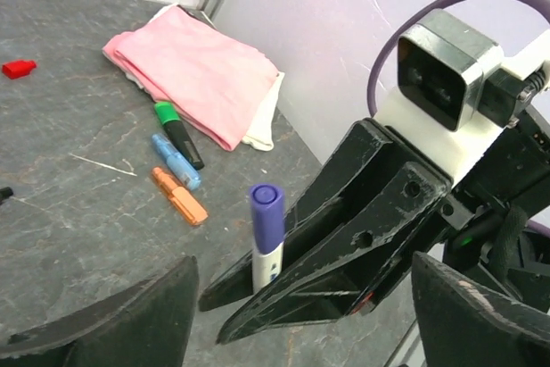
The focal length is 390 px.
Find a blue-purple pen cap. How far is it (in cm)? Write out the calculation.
Location: (267, 194)
Opposite edges: (251, 219), (283, 218)
Apparent size = √((283 − 251)² + (219 − 218)²) = 32 px
Physical size ≈ 1.2 cm
Distance from the camera = focal length × physical size ÷ apparent size = 390 × 1.2 ÷ 32 = 14.6 cm
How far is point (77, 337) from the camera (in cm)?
7.3
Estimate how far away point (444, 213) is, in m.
0.192
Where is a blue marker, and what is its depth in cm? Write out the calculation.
Location: (178, 164)
Opposite edges: (152, 135), (198, 187)
Apparent size = √((198 − 152)² + (187 − 135)²) = 69 px
Physical size ≈ 8.8 cm
Distance from the camera = focal length × physical size ÷ apparent size = 390 × 8.8 ÷ 69 = 49.7 cm
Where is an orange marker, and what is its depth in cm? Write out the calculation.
Location: (176, 192)
Opposite edges: (153, 168), (202, 221)
Apparent size = √((202 − 153)² + (221 − 168)²) = 72 px
Physical size ≈ 8.6 cm
Distance from the camera = focal length × physical size ÷ apparent size = 390 × 8.6 ÷ 72 = 46.6 cm
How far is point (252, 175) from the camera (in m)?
0.573
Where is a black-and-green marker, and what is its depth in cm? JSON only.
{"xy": [173, 125], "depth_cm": 50.6}
